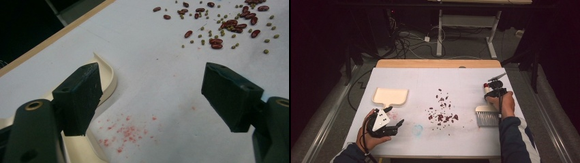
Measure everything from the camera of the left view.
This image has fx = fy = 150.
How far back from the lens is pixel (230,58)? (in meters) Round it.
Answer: approx. 0.19 meters
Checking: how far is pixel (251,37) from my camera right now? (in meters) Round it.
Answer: approx. 0.21 meters
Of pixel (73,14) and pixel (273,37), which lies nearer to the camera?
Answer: pixel (273,37)
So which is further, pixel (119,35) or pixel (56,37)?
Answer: pixel (56,37)
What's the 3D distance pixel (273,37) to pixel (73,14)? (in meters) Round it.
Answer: approx. 1.69 meters
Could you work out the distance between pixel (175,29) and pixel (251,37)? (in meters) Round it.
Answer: approx. 0.11 meters
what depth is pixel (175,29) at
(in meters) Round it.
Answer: approx. 0.26 meters
